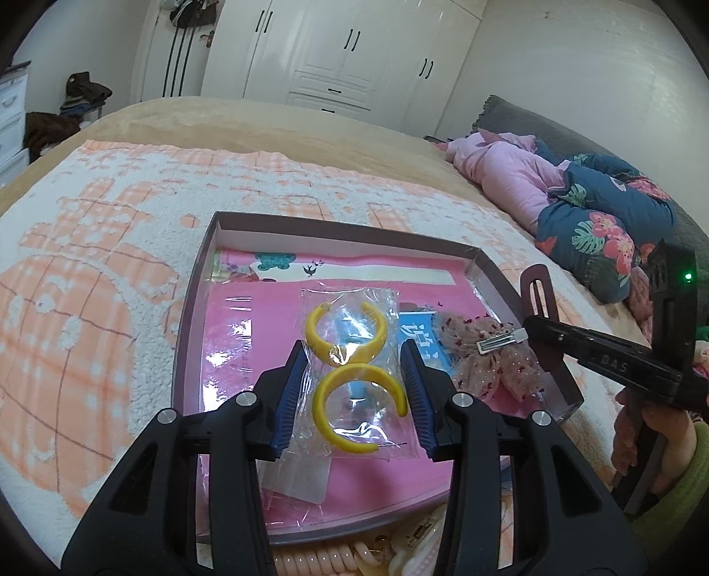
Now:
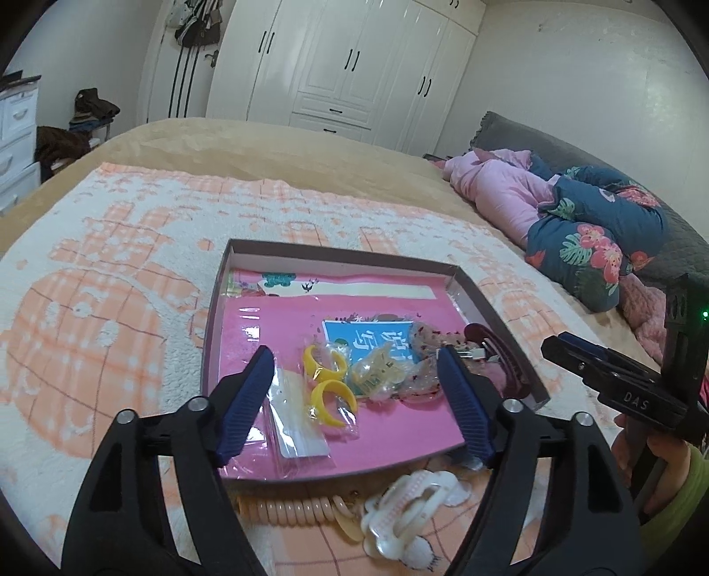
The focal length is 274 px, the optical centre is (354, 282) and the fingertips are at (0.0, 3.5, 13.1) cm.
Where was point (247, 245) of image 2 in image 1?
[237, 218]
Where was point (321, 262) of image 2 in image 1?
[326, 239]
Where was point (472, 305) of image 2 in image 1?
[495, 293]
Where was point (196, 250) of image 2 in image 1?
[178, 228]
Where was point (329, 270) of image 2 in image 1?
[335, 249]
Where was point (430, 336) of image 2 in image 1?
[463, 328]
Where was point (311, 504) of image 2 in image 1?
[328, 555]
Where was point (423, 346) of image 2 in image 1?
[459, 341]
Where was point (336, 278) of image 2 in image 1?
[344, 259]
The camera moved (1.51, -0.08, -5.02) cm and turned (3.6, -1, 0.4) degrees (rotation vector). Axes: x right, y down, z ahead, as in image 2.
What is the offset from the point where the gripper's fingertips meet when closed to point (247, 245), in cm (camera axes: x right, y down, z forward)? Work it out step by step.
Same point in image 1: (237, 218)
Lens distortion: small
Corrected for the turn = (237, 218) rotated by (-3.6, 1, -0.4) degrees = (244, 237)
Disparity in y = 237 - 245 = -8 px, too small to triangulate
Depth by eye: about 27.0 cm
Right of the camera: about -11.1 cm
Down from the camera: about -3.9 cm
From the fingertips = (right, down, depth) - fingertips = (-11.1, -3.9, 27.0) - (0.0, 3.5, 13.1) = (-11.1, -7.4, 13.9) cm
Is that point where the fingertips would close? no
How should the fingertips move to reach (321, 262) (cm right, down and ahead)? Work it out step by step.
Same point in image 1: (326, 239)
Lens distortion: too large to triangulate
Depth by eye: about 30.8 cm
Right of the camera = (x - centre x) * depth / focal length = (321 - 354) * 30.8 / 274 = -3.7 cm
Down from the camera = (y - centre y) * depth / focal length = (262 - 282) * 30.8 / 274 = -2.2 cm
From the fingertips = (right, down, depth) - fingertips = (-3.7, -2.2, 30.8) - (0.0, 3.5, 13.1) = (-3.7, -5.7, 17.7) cm
Is that point where the fingertips would close? no
